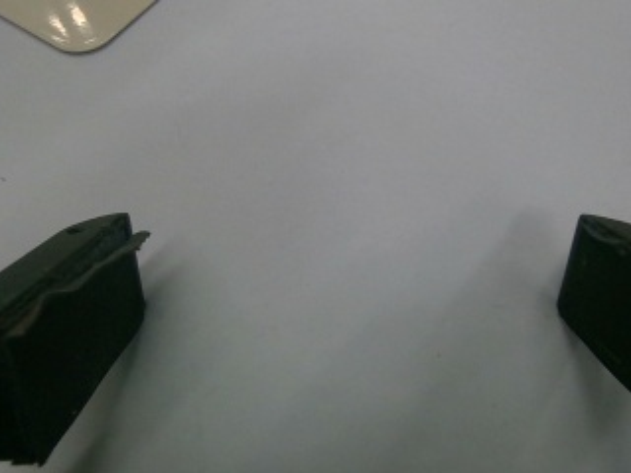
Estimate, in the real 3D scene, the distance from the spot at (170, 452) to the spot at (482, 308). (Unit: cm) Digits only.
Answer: 7.2
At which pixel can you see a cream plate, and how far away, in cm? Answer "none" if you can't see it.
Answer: (70, 22), 12.8 centimeters
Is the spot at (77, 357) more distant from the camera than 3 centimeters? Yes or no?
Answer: Yes.
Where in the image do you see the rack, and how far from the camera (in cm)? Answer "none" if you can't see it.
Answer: none
